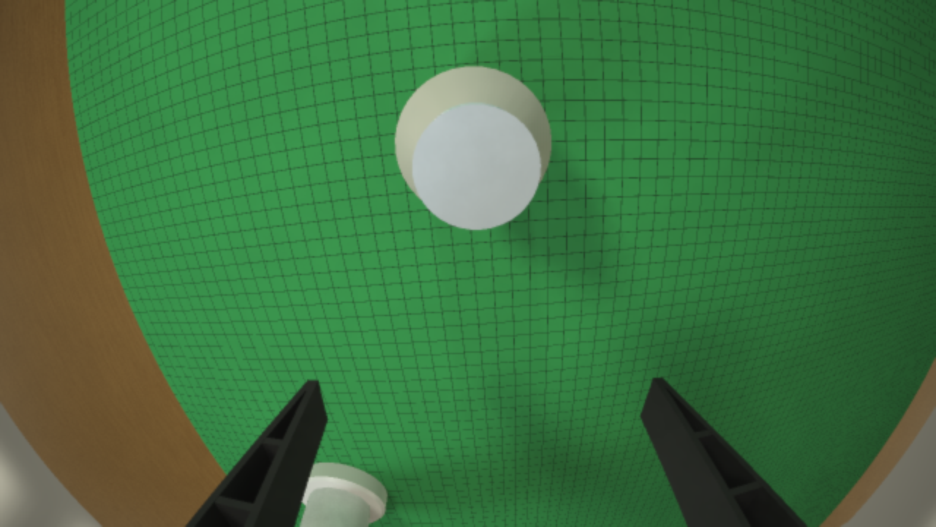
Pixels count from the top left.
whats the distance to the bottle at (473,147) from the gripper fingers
Estimated at 8.0 centimeters.
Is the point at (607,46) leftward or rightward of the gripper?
Going by the photo, right.
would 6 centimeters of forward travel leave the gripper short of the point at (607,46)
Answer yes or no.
Yes
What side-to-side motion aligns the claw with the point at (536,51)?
Estimate: 3.2 centimeters right.
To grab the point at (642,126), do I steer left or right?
Right.
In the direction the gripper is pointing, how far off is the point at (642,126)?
That'd be 12.6 centimeters.
